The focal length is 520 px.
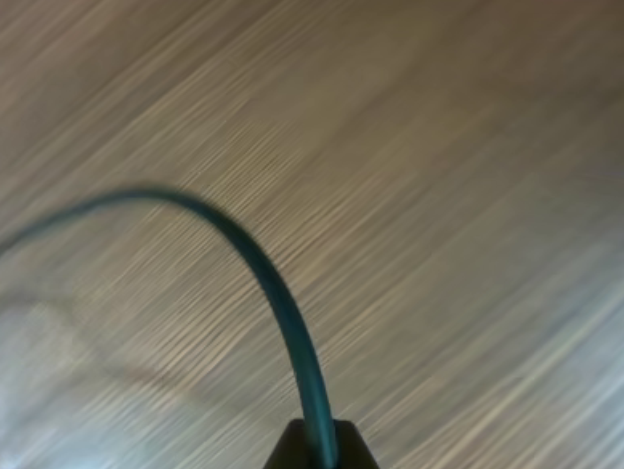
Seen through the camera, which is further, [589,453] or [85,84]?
[85,84]

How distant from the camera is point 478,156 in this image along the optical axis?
29.8 cm

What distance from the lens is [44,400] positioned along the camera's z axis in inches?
11.60

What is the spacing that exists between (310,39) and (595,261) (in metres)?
0.209

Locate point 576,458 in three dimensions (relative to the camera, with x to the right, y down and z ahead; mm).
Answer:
(143, 121, 272)

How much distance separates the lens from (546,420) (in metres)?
0.275

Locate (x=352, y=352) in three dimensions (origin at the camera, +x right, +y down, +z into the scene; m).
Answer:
(0.023, 0.066, 0.287)

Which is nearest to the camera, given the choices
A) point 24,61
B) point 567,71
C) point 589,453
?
point 589,453

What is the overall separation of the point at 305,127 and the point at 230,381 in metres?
0.151

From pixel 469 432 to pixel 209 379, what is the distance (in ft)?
0.480

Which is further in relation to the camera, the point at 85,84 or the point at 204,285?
the point at 85,84

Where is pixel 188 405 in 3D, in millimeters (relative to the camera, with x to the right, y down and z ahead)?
(-69, 96, 289)

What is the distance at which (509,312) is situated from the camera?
0.285m

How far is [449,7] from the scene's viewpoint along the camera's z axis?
0.312 meters

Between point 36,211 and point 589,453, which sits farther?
point 36,211

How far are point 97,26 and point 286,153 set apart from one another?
0.143 metres

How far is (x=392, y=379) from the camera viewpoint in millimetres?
284

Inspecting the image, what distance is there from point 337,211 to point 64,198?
161 mm

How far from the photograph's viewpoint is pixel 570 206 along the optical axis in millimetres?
291

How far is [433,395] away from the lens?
28.1 centimetres

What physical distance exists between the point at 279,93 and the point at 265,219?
7.5 centimetres

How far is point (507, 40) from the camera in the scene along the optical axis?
307 millimetres

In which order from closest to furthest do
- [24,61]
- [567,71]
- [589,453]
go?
[589,453] → [567,71] → [24,61]
